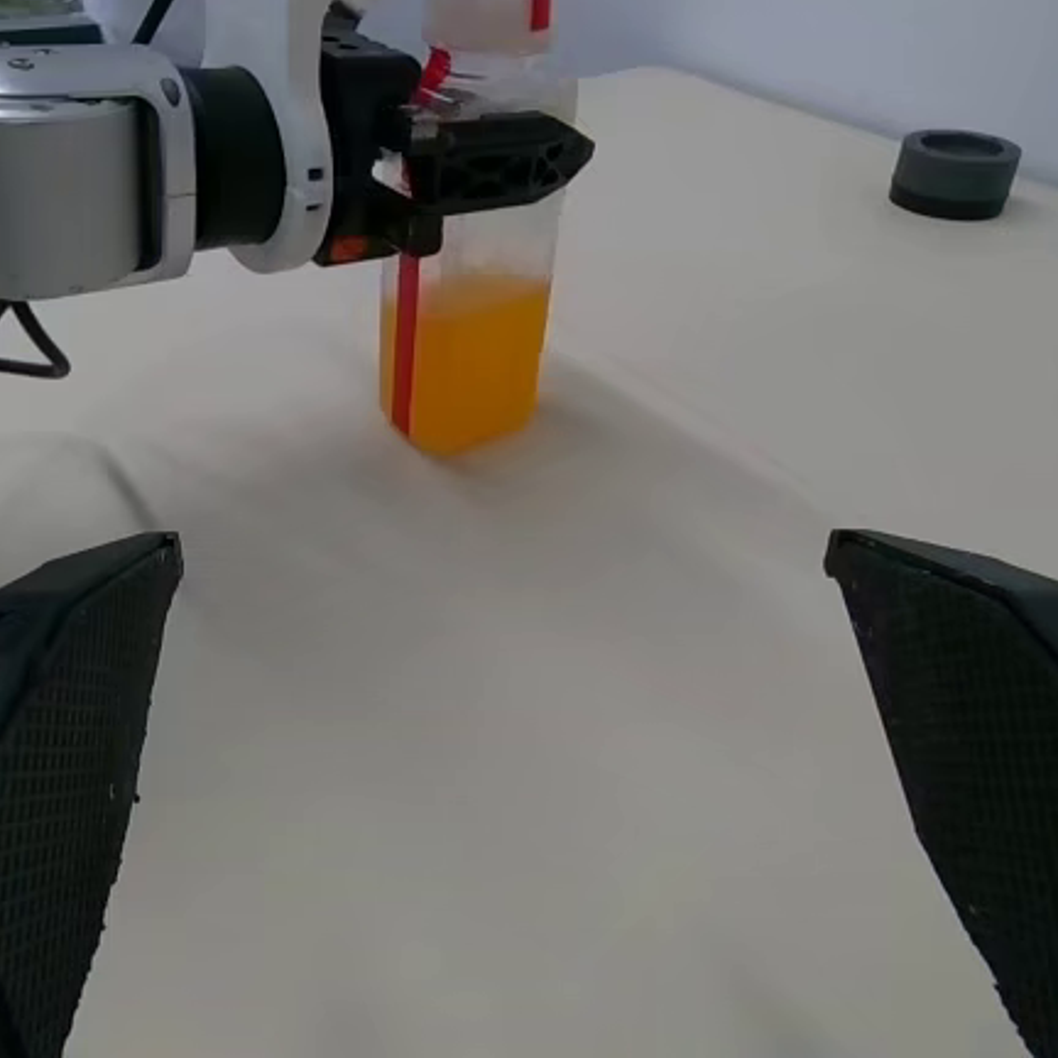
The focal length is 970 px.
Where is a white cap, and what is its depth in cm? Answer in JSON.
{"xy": [483, 11], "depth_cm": 26.6}
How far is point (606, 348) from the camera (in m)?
0.429
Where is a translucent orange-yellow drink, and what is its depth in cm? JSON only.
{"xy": [466, 334], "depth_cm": 34.7}
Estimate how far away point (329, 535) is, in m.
0.324
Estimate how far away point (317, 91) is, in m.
0.261
